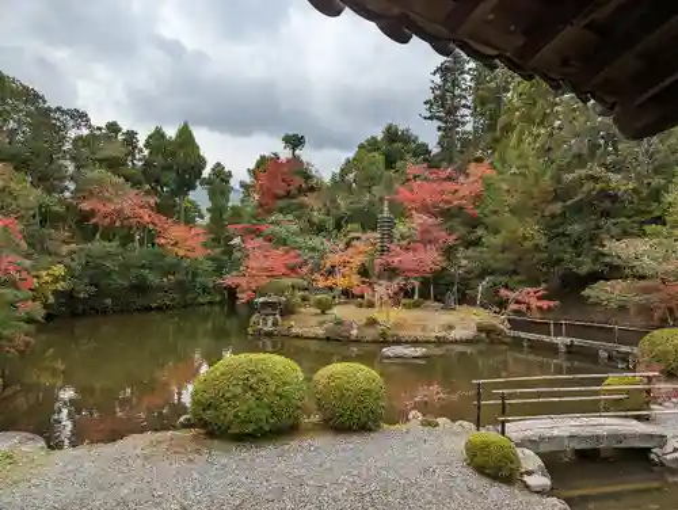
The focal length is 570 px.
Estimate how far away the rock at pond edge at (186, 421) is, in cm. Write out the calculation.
Edges: (177, 421), (194, 421)
Actual span ≈ 24.6 cm
Apparent span = 194 - 177 = 17 px
Distance = focal length × actual span / apparent span = 570 × 24.6 / 17 = 824.8 cm
